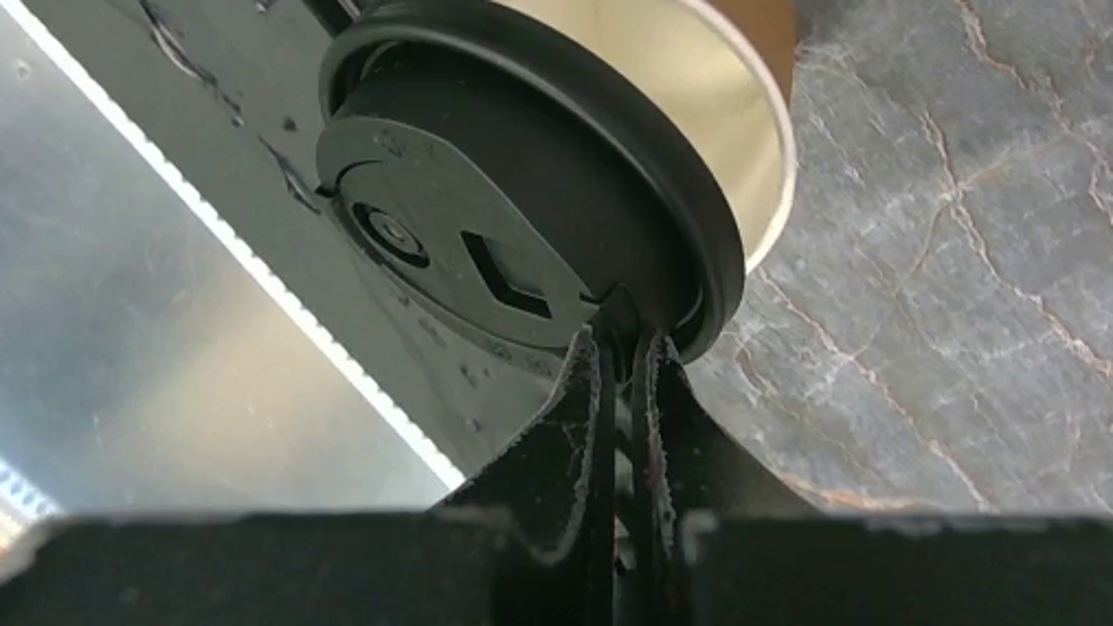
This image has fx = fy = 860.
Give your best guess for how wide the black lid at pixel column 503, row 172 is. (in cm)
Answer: roughly 8.1 cm
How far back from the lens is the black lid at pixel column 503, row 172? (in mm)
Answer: 129 mm or so.
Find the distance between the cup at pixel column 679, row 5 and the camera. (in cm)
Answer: The camera is 17.5 cm from the cup at pixel column 679, row 5.
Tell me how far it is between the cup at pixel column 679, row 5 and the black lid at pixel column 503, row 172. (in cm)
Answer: Just about 6.5 cm.
